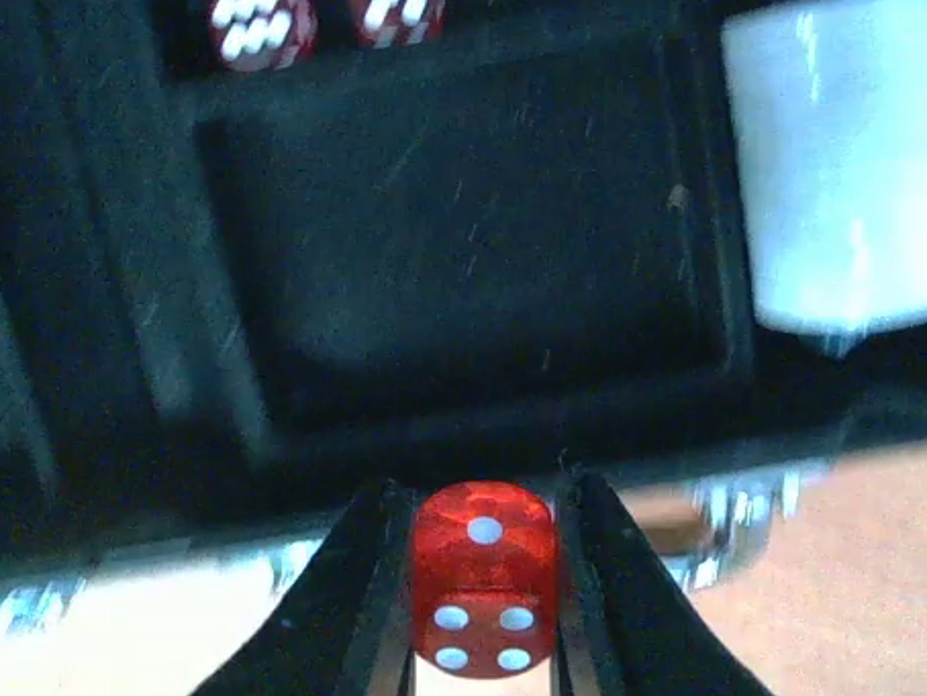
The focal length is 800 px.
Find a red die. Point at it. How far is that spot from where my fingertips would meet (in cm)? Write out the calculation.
Where the fingertips would meet: at (479, 517), depth ~ 9.5 cm
Red die: at (484, 556), depth ~ 8.6 cm
Forward = object depth - fingertip depth = 8.6 - 9.5 = -0.9 cm
Right of the fingertips ~ 0.0 cm
Down from the fingertips ~ 0.1 cm
Distance = sqrt(forward**2 + right**2 + down**2) = sqrt((-0.9)**2 + 0.0**2 + 0.1**2) = 0.9 cm
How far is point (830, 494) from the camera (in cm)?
19.0
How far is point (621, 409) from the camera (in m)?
0.159
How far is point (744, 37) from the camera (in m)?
0.139
